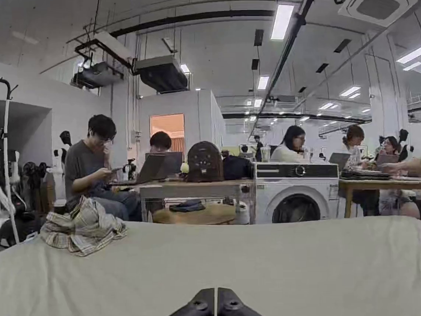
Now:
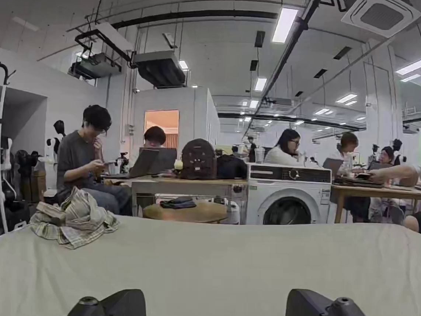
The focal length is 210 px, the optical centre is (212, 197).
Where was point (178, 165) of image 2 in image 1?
[185, 168]
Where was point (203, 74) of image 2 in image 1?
[205, 76]
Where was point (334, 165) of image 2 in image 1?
[340, 159]
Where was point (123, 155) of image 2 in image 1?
[130, 161]
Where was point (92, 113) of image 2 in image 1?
[97, 123]
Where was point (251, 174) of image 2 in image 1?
[258, 174]
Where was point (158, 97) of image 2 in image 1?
[162, 102]
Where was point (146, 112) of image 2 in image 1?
[151, 117]
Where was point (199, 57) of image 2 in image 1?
[200, 60]
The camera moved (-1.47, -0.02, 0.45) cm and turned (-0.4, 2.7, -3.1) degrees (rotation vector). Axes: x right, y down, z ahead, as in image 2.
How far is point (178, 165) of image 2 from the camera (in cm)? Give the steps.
Match in image 1: (185, 168)
Lens distortion: small
Corrected for the turn = (185, 168) rotated by (0.4, -2.7, 3.1) degrees = (177, 165)
Parallax in x = 177 - 178 = -1 px, too small to triangulate
Depth by eye ≈ 131.0 cm
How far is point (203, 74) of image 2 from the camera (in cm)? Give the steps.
Match in image 1: (205, 76)
Lens distortion: too large to triangulate
Depth by eye ≈ 671.7 cm
